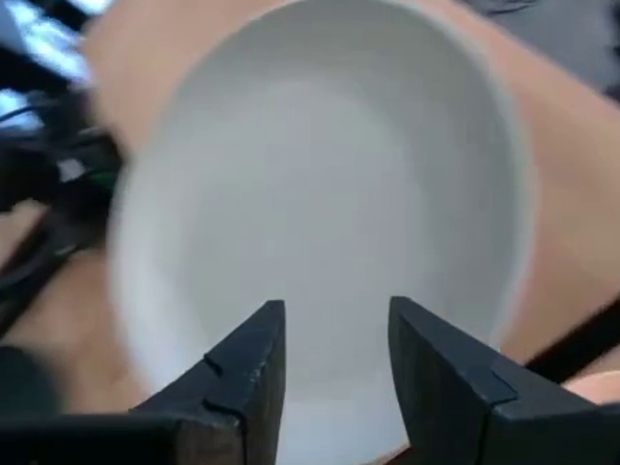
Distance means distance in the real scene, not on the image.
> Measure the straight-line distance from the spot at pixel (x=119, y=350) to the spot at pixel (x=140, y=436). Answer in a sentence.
As the crow flies, the spot at pixel (x=119, y=350) to the spot at pixel (x=140, y=436) is 501 millimetres.
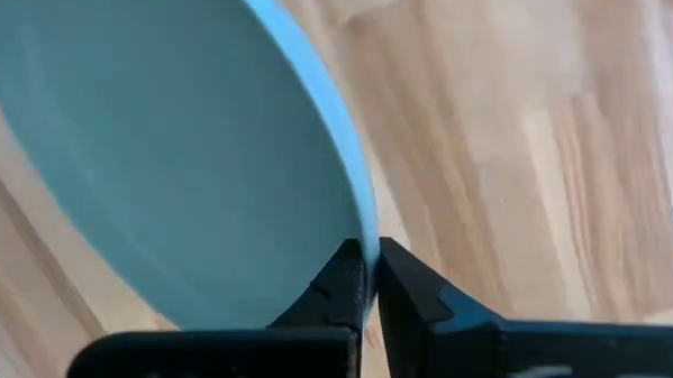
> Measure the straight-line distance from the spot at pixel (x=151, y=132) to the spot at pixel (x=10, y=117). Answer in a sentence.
As the crow flies, the spot at pixel (x=151, y=132) to the spot at pixel (x=10, y=117) is 67 millimetres.
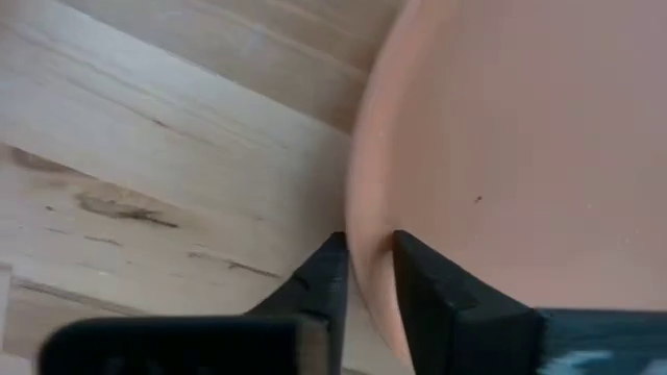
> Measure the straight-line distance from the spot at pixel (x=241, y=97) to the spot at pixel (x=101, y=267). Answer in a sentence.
As the crow flies, the spot at pixel (x=241, y=97) to the spot at pixel (x=101, y=267) is 80 millimetres.
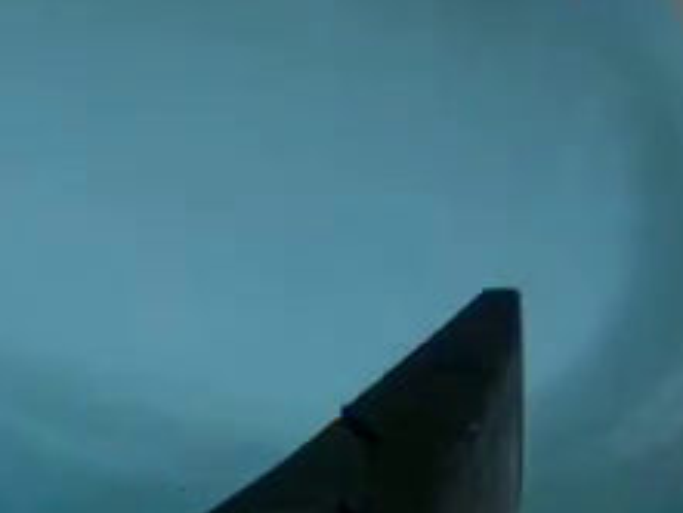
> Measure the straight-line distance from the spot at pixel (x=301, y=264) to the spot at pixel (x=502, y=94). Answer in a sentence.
As the crow flies, the spot at pixel (x=301, y=264) to the spot at pixel (x=502, y=94) is 53 millimetres.
